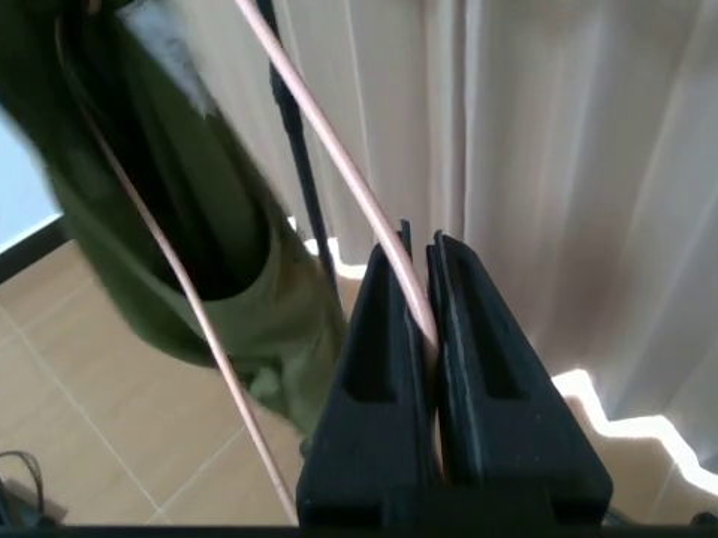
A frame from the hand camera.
1. For this image, determine the depth of the surface at (3, 269). Measure in centimeters. Tell me briefly.
About 164.0 centimeters.
2. What's the 3D distance the surface at (491, 132) to the surface at (445, 202) (centimeters)? Tell me briefly.
Straight line: 21.2 centimeters.
3. closer to camera: the surface at (569, 317) or the surface at (112, 356)? Tell me briefly.
I'd say the surface at (569, 317).
4. I'm wondering how far the surface at (106, 419) is from the surface at (569, 317). Measure in centimeters. Tell me briefly.
Around 113.6 centimeters, point to point.
5. Report the depth value at the surface at (491, 132). Measure in centimeters. Tell me briefly.
Estimated at 72.2 centimeters.
6. Is distance camera to the surface at (106, 419) smaller than 90 centimeters? Yes or no?
no
7. How long would a straight line from the surface at (112, 356) to the surface at (335, 87) be (centimeters)? Tell me briefly.
About 98.9 centimeters apart.
8. How far off is the surface at (445, 202) from whoever took this picture (centimeters)? Tell me briefly.
I'd say 91.5 centimeters.
